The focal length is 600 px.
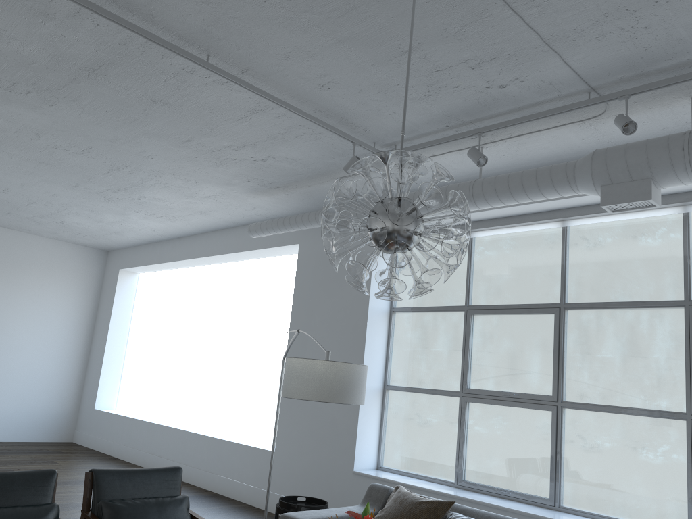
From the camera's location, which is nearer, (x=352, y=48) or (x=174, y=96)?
(x=352, y=48)

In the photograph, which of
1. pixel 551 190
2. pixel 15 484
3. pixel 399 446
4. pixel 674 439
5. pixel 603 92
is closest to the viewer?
pixel 15 484

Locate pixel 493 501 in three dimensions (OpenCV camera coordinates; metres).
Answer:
(1.14, 1.87, 4.61)

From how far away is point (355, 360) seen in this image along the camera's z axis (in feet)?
19.1

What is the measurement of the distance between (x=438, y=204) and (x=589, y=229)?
753 inches

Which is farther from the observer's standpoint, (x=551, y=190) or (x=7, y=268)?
(x=7, y=268)

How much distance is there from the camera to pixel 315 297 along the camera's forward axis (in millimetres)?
6440

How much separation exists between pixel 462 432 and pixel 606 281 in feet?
51.9

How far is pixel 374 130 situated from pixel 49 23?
2208mm

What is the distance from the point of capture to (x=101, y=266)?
1040cm

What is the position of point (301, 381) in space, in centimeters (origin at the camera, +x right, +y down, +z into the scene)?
(-22, 60, 295)

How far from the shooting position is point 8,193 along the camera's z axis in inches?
287

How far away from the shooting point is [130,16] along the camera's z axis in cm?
331

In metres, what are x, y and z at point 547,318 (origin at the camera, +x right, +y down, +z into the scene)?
(6.22, 1.82, 18.47)

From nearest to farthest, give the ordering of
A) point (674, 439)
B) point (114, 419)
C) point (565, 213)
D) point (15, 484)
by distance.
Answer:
point (15, 484) → point (565, 213) → point (114, 419) → point (674, 439)

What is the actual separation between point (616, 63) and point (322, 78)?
1.70m

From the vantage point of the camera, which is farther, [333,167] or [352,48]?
[333,167]

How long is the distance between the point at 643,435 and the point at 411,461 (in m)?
7.97

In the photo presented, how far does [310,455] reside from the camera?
5.98m

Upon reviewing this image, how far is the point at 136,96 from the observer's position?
430cm

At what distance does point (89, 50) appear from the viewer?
372 cm

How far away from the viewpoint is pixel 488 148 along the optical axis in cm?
457

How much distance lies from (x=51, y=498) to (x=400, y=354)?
496 inches
